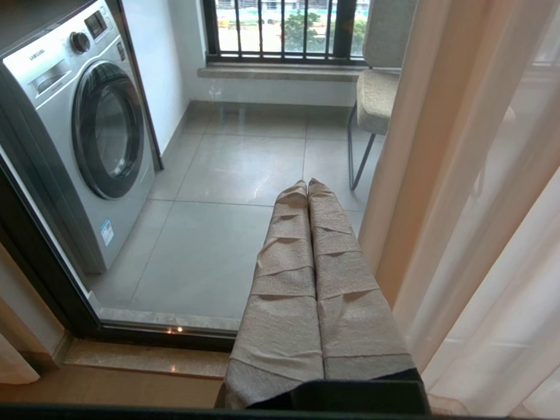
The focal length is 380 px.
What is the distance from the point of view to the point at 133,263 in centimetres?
140.9

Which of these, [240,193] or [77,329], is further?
[240,193]

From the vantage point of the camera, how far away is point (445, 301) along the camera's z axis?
0.67 m

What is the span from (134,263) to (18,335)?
18.03 inches

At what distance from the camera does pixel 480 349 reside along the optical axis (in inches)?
32.80

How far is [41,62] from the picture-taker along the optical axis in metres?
0.95

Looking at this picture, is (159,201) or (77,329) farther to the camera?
(159,201)

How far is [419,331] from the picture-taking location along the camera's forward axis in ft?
2.46

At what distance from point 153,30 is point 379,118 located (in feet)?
3.26

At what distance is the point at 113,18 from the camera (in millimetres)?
1231

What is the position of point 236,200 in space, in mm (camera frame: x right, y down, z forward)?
(-182, -34, 1597)

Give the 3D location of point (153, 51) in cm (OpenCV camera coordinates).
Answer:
(-52.4, -65.8, 155.5)

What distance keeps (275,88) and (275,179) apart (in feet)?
1.77

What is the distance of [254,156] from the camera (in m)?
1.78

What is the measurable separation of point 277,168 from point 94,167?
31.35 inches

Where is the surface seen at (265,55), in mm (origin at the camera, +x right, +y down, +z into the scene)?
(-69, -775, 1891)

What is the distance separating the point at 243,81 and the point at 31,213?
1.30 metres

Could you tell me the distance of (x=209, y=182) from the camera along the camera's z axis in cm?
167.1

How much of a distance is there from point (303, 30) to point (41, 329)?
1.63 m

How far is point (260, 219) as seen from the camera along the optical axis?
1.51 metres

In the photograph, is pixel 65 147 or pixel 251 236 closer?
pixel 65 147
